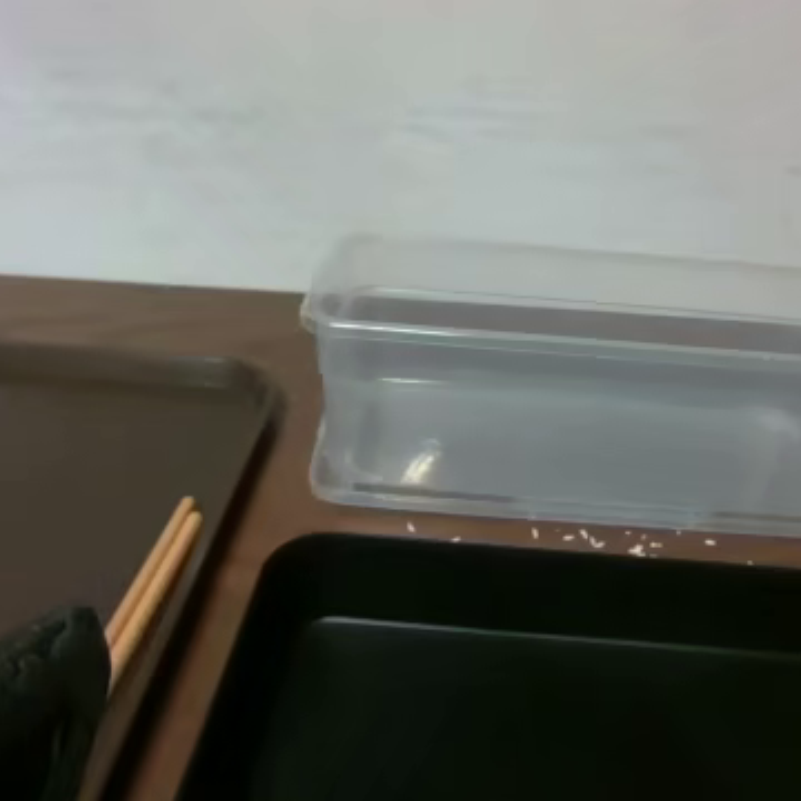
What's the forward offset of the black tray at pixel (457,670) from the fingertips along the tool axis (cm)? 14.9 centimetres.
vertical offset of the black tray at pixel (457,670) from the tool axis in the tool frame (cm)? Down: 15.1 centimetres.
